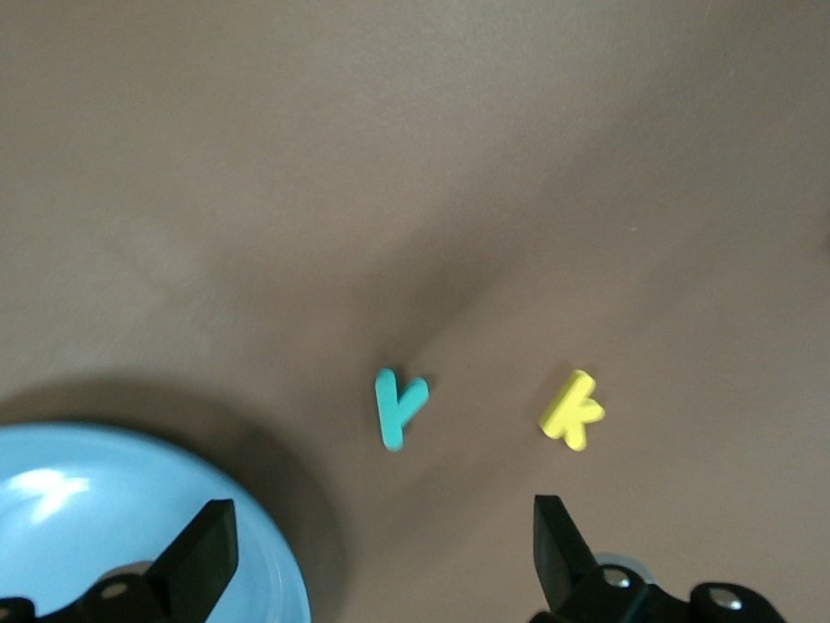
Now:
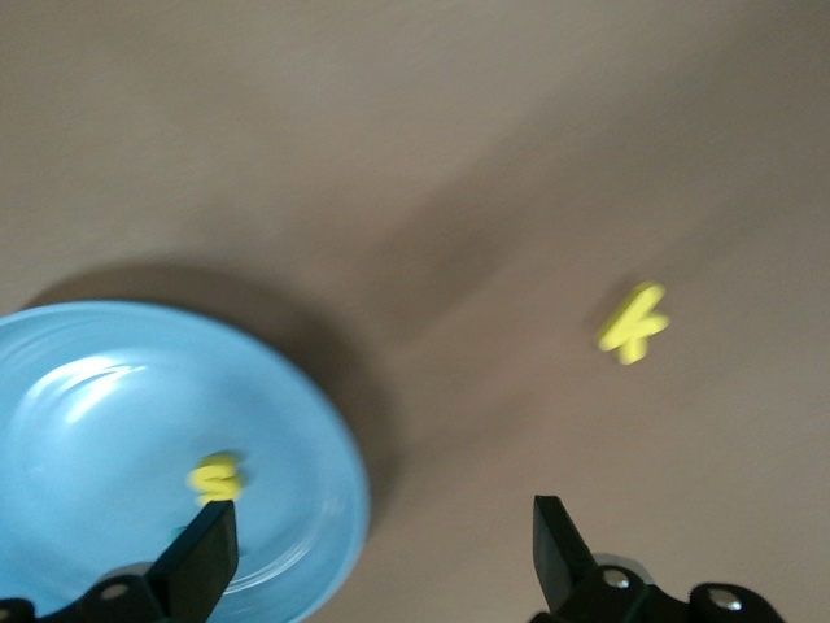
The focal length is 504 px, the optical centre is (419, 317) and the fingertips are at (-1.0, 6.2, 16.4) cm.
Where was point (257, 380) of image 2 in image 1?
[194, 496]
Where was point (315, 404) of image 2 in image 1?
[255, 517]
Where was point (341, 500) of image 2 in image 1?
[288, 616]
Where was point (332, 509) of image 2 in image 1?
out of view
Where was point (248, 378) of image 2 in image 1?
[185, 495]
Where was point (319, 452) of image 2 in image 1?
[263, 566]
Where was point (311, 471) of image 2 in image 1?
[258, 586]
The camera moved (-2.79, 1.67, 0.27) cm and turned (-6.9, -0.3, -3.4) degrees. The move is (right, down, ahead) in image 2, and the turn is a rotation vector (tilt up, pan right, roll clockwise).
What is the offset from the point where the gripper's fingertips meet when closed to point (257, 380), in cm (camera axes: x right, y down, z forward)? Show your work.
Match in image 1: (194, 496)
Lens distortion: small
With the camera's turn undone = (194, 496) rotated by (6.9, 0.3, 3.4) degrees = (196, 417)
Shift in x = 196 - 257 = -61 px
Pixels from centre = 196 - 419 = -223 px
Depth = (focal length * move right - pixels from centre * move ahead) / shift = (504 * (-2.79) - (-223) * 0.27) / (-61) = (-1406.16 - (-60.21)) / (-61) = -1345.95 / (-61) = 22.1 cm
Right of the camera = (x - centre x) * depth / focal length = (257 - 419) * 22.1 / 504 = -7.1 cm
Down from the camera = (y - centre y) * depth / focal length = (380 - 317) * 22.1 / 504 = 2.8 cm
From the fingertips = (right, down, depth) - fingertips = (-7.1, 2.8, 22.1) - (-1.0, 6.2, 16.4) = (-6.1, -3.4, 5.7) cm
Between the fingers? no
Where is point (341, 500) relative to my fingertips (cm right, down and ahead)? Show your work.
Match in image 1: (288, 616)
Lens distortion: small
With the camera's turn undone = (288, 616) rotated by (6.9, 0.3, 3.4) degrees = (284, 531)
Shift in x = 284 - 341 = -57 px
Pixels from centre = 284 - 419 = -135 px
Depth = (focal length * move right - pixels from centre * move ahead) / shift = (504 * (-2.79) - (-135) * 0.27) / (-57) = (-1406.16 - (-36.45)) / (-57) = -1369.71 / (-57) = 24.0 cm
Right of the camera = (x - centre x) * depth / focal length = (341 - 419) * 24.0 / 504 = -3.7 cm
Down from the camera = (y - centre y) * depth / focal length = (500 - 317) * 24.0 / 504 = 8.7 cm
From the fingertips = (right, down, depth) - fingertips = (-3.7, 8.7, 24.0) - (-1.0, 6.2, 16.4) = (-2.7, 2.5, 7.6) cm
Between the fingers? no
